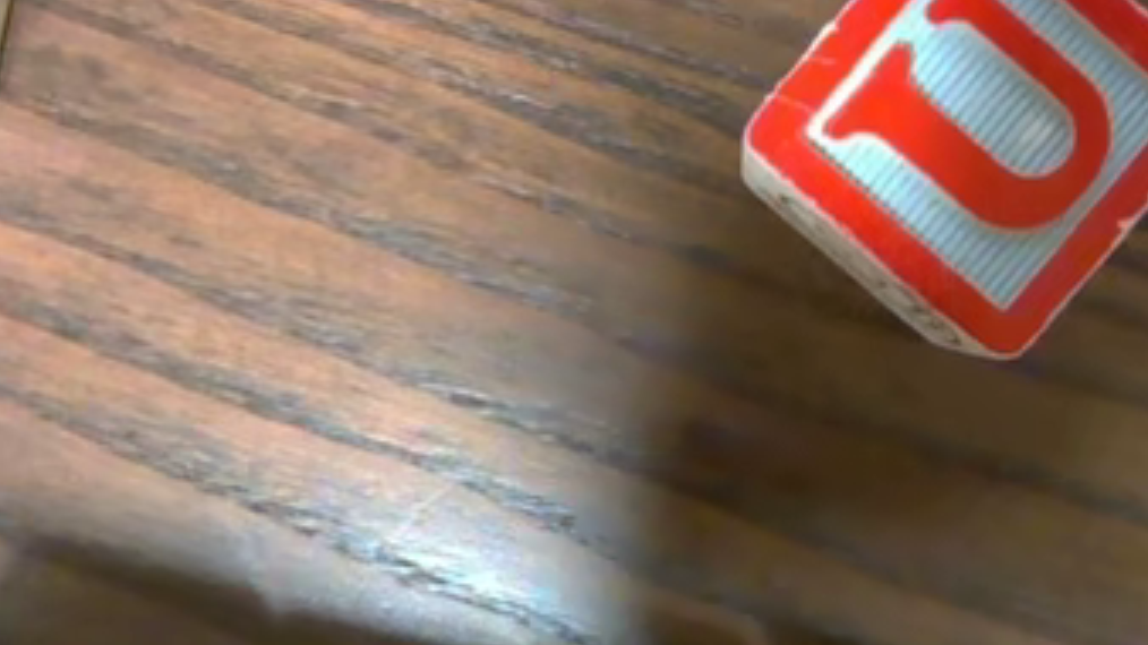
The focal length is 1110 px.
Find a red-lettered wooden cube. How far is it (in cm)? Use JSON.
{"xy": [979, 127], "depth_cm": 9.1}
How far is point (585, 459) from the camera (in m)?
0.124
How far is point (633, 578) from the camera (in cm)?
12.4
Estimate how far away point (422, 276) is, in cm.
12.3
